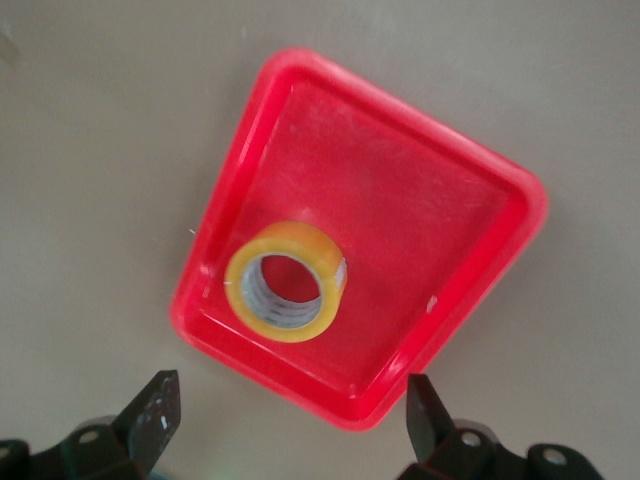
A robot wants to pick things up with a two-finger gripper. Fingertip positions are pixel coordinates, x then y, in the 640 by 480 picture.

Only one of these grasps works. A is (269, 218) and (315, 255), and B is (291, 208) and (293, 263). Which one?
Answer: B

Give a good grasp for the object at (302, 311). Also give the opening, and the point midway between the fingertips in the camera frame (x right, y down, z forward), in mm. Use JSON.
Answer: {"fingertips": [[310, 292], [344, 314]], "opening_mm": 42, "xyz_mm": [5, 63, 395]}

